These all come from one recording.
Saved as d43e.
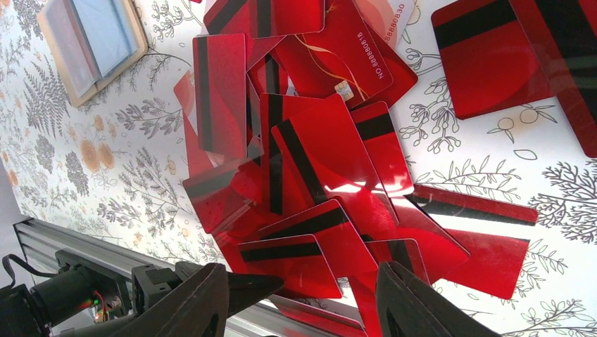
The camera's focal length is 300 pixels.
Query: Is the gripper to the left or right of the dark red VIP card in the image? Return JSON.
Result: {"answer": "left"}
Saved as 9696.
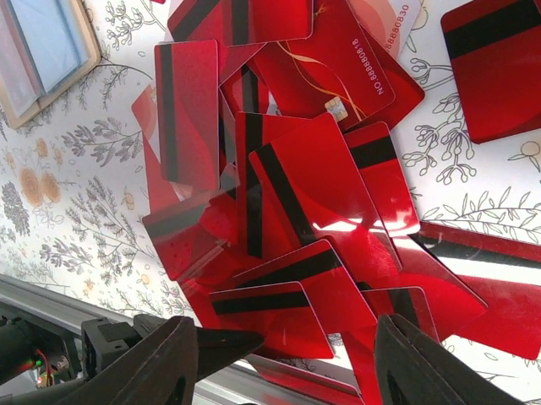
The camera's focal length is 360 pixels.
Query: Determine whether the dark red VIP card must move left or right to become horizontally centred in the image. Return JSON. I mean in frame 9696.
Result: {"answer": "left"}
